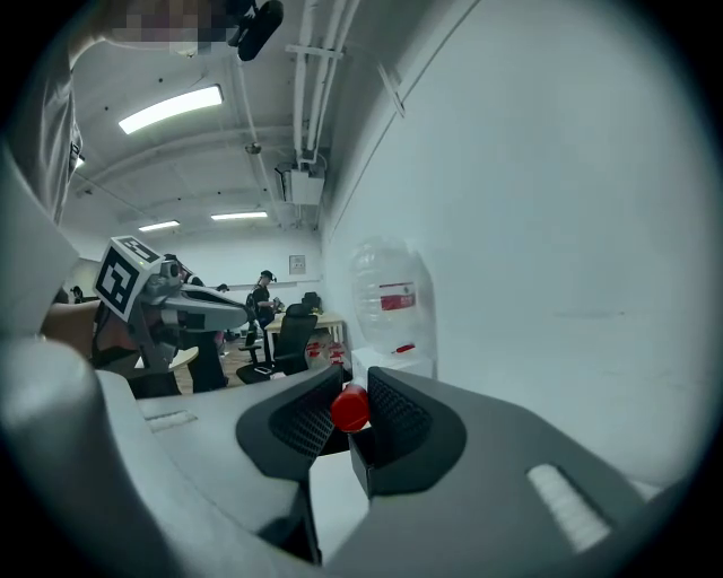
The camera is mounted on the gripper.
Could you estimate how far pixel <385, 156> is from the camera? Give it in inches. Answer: 35.1 inches
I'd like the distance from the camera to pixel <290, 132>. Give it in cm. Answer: 179.2 centimeters
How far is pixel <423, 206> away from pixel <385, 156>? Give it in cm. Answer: 52.2 centimeters
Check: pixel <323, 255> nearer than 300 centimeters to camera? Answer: No
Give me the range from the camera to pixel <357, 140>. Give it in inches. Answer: 53.3 inches
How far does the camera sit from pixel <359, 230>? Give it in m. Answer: 1.470 meters
